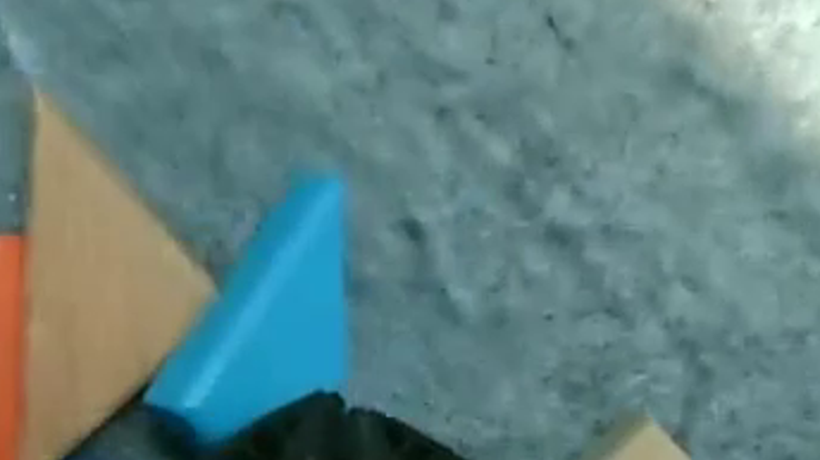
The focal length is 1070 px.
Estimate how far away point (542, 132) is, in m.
0.132
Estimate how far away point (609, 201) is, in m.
0.133
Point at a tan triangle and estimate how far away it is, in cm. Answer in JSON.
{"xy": [103, 284], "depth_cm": 12.5}
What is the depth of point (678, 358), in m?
0.134
